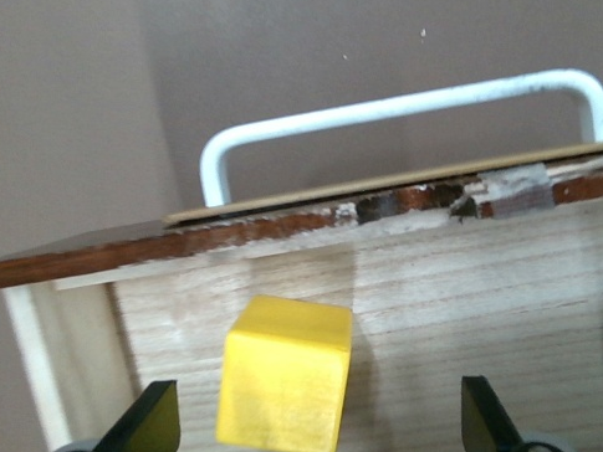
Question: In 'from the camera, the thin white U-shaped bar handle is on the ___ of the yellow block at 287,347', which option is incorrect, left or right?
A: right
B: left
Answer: B: left

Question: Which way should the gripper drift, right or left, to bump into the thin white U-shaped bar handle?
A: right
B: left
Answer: A: right

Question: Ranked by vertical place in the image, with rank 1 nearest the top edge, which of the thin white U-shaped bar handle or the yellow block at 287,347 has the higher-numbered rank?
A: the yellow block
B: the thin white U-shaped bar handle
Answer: A: the yellow block

